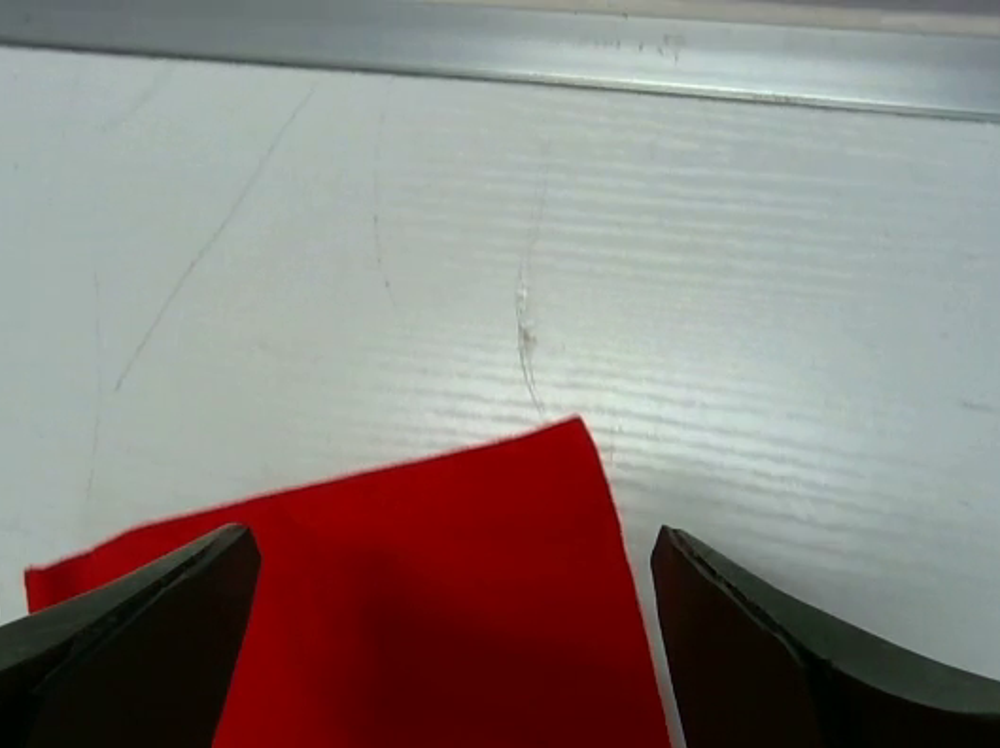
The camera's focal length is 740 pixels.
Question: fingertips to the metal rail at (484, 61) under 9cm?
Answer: no

